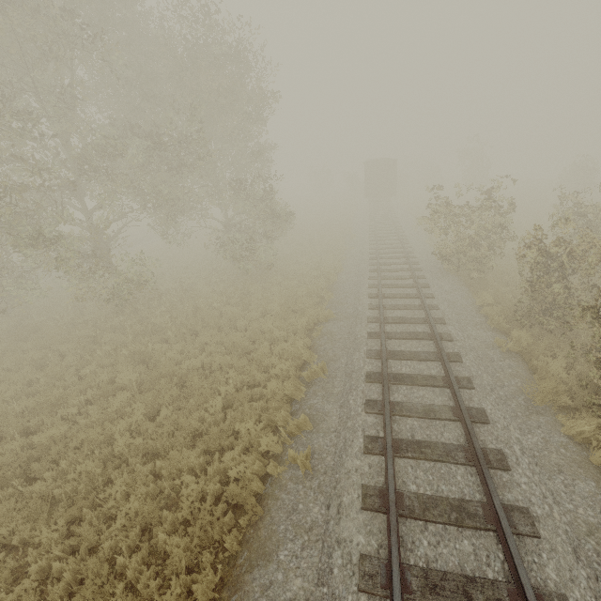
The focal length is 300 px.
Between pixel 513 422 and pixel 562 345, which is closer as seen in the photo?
pixel 513 422

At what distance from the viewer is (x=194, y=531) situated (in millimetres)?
5016

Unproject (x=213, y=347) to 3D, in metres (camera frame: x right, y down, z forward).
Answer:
(-3.02, 1.65, 10.45)

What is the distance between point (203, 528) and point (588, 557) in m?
5.72

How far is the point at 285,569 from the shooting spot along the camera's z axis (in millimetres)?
4367

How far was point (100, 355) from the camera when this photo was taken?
10.4 meters

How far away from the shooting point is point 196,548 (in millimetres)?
4902

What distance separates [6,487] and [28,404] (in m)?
2.79

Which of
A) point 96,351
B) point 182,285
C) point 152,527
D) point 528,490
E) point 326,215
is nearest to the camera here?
point 528,490

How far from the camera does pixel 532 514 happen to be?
4.57 metres

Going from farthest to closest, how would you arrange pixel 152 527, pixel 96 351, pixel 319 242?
1. pixel 319 242
2. pixel 96 351
3. pixel 152 527

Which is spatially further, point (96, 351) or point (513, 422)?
point (96, 351)

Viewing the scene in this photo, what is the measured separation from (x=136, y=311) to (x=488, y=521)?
14641mm

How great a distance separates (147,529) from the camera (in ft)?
18.3

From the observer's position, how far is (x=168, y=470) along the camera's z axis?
6.18 meters

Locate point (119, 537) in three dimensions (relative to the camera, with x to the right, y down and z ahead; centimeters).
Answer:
(-318, 417, 529)

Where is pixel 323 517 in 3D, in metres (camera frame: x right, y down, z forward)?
(0.38, 3.58, 4.95)

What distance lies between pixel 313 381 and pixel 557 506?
5.14 metres

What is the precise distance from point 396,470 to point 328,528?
1.54 metres

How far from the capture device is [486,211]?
12.1m

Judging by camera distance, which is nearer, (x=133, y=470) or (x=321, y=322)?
(x=133, y=470)

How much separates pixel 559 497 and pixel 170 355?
10112 mm
